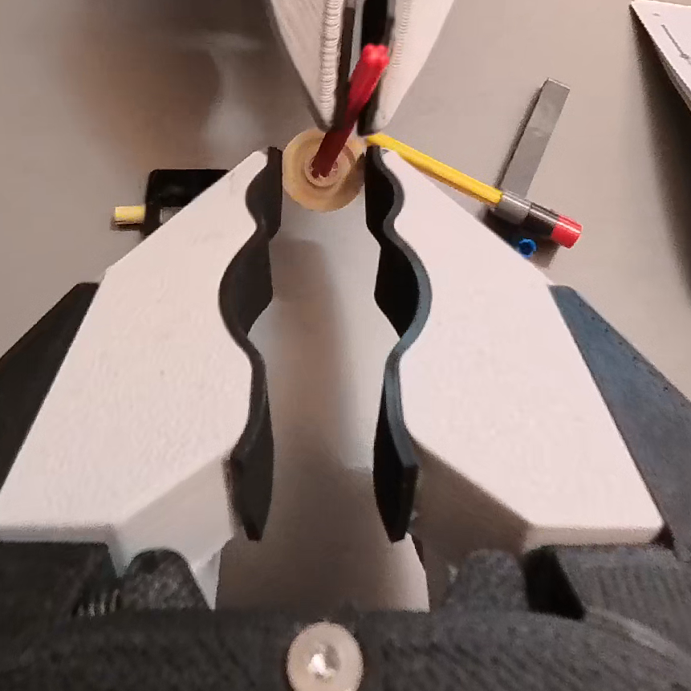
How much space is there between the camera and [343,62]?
0.111 meters

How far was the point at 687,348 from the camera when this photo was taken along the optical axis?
186 mm

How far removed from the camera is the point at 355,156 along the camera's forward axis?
14.4 centimetres

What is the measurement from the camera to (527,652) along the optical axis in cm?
5.7

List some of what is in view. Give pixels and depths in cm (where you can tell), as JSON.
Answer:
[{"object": "red axle", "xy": [355, 107], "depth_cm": 11.5}, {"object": "black connector", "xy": [172, 189]}, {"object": "yellow axle", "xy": [437, 171]}, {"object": "grey beam", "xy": [538, 139], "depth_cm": 19.1}, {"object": "tan gear", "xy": [324, 171], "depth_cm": 14.1}]

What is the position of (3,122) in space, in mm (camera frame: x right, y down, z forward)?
(-99, -66, 173)

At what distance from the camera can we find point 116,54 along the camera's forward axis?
18.5 cm

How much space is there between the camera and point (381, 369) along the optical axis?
0.171m

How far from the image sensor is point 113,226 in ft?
0.559

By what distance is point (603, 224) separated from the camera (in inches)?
7.62

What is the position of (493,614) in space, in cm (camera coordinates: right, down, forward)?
(1.2, 2.0, 5.9)
